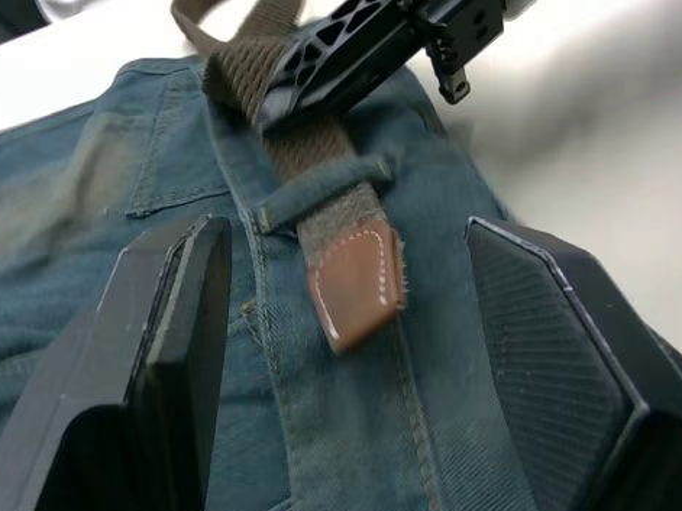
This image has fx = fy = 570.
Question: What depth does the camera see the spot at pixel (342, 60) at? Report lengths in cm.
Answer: about 21.4 cm

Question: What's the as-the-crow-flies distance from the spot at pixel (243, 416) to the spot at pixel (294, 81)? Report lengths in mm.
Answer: about 127 mm

